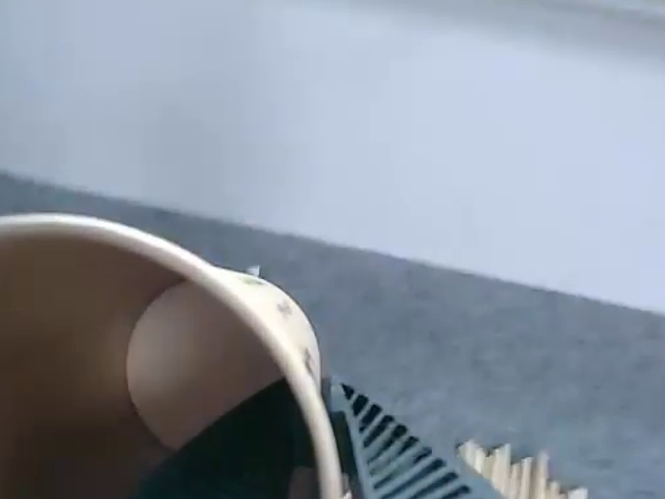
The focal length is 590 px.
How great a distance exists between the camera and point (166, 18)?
38.6cm

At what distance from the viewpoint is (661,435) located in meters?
0.38

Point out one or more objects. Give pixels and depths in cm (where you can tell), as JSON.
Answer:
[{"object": "pale wall", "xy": [453, 111], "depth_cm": 38.0}, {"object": "paper cup", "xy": [88, 349]}]

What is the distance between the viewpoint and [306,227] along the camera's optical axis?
479mm

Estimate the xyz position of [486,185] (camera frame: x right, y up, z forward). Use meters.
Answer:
(0.108, 0.045, 0.412)

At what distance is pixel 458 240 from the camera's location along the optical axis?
45.2 centimetres

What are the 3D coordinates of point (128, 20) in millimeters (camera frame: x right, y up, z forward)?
(-130, 147, 393)

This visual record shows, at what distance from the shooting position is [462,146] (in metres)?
0.40

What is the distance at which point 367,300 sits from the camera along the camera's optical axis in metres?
0.44

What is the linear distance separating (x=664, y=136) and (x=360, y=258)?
0.750 feet

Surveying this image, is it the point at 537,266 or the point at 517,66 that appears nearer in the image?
the point at 517,66

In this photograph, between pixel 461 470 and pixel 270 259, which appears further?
pixel 270 259

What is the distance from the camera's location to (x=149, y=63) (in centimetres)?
41.2

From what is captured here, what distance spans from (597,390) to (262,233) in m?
0.28

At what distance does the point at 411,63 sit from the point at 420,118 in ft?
0.13

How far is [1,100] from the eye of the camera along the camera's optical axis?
468 millimetres

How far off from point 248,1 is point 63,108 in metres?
0.18
